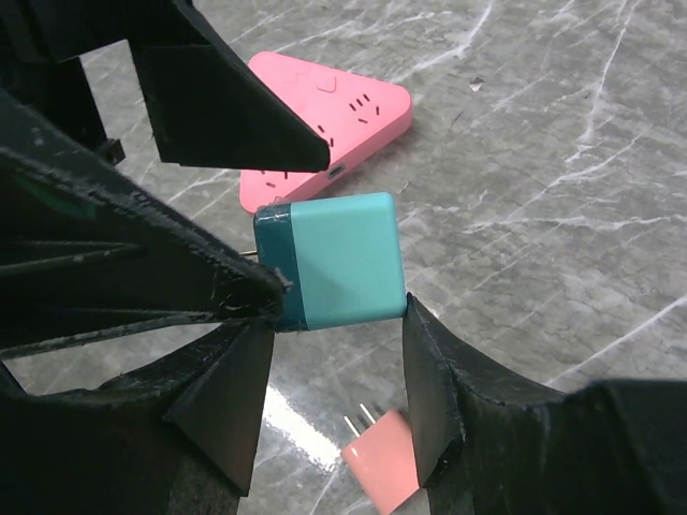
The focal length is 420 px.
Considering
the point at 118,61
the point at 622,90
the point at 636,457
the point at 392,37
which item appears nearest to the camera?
the point at 636,457

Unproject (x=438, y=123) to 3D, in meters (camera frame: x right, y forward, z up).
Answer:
(0.069, 0.336, 0.105)

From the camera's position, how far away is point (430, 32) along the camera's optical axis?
0.369 meters

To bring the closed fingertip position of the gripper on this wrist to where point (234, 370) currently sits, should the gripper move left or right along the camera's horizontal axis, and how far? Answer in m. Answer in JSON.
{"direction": "left", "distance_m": 0.022}

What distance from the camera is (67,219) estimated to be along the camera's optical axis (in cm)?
8.9

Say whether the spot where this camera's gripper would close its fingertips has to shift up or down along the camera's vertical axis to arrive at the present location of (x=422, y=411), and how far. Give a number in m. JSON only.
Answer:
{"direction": "down", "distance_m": 0.018}

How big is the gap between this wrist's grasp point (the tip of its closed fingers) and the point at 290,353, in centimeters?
16.4

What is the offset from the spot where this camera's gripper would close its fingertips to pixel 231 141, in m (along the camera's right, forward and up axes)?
(-0.046, 0.030, 0.067)

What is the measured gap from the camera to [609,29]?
0.330 meters

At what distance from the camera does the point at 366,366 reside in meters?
0.285

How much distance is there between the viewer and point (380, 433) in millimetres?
243

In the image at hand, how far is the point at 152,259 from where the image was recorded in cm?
9.8

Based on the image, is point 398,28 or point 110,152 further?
point 398,28

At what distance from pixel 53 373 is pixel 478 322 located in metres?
0.336

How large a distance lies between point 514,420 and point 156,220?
0.266ft

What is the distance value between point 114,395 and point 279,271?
0.069 metres

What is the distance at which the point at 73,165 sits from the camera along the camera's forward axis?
3.36 inches

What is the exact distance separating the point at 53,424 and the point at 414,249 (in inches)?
10.76

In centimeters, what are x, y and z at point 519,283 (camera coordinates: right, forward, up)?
(11.2, 28.0, -1.9)

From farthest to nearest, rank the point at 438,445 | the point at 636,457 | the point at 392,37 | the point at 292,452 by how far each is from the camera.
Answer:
the point at 392,37 > the point at 292,452 > the point at 438,445 > the point at 636,457

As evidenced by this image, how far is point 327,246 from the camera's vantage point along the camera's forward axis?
0.424 ft

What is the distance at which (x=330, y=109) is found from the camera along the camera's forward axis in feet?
1.047

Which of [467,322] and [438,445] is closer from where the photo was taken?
[438,445]

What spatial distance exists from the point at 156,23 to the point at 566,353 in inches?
10.76

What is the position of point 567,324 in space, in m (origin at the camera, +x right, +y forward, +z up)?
(0.137, 0.266, -0.044)

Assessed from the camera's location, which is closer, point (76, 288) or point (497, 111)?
point (76, 288)

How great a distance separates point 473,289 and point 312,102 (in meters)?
0.183
